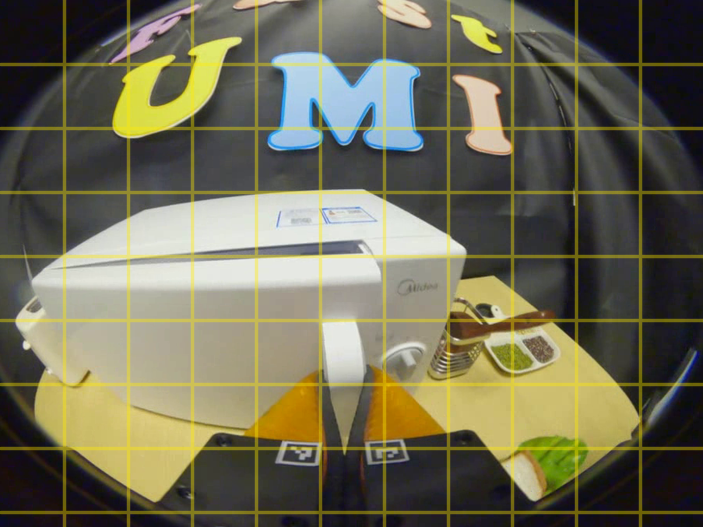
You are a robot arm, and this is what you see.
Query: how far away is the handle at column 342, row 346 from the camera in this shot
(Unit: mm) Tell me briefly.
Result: About 130 mm.
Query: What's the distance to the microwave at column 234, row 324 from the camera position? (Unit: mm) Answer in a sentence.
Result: The microwave at column 234, row 324 sits about 137 mm away.
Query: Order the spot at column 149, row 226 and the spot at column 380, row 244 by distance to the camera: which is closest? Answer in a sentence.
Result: That's the spot at column 380, row 244.
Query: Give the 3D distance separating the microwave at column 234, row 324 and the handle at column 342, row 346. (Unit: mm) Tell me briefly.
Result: Estimated: 68 mm.
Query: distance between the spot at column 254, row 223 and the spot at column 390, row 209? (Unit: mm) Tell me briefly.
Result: Looks like 148 mm.
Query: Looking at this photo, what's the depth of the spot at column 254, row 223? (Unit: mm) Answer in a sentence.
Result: The camera is 209 mm from the spot at column 254, row 223.
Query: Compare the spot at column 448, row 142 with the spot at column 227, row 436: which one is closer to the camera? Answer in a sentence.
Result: The spot at column 227, row 436 sits closer.
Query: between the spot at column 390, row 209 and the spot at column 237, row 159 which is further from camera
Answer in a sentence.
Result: I'd go with the spot at column 237, row 159.
